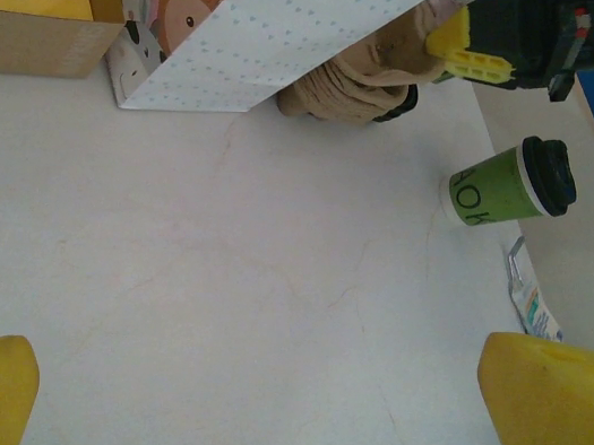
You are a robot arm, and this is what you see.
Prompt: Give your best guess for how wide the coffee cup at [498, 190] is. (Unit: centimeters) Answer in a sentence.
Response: To grasp the coffee cup at [498, 190], the gripper must open about 7.6 cm.

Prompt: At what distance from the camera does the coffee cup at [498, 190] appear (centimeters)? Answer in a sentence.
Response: In camera coordinates, the coffee cup at [498, 190] has a depth of 47.7 cm.

